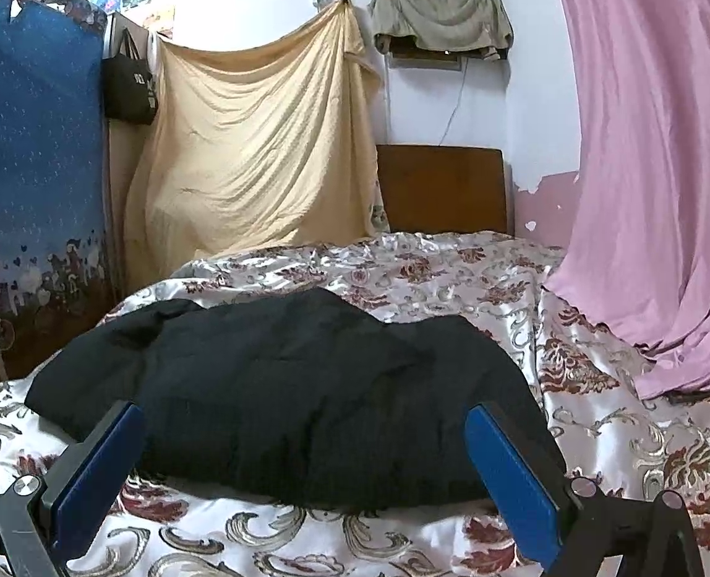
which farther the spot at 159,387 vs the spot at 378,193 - the spot at 378,193
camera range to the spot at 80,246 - 1084 mm
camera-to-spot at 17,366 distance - 772 mm
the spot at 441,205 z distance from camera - 1982 mm
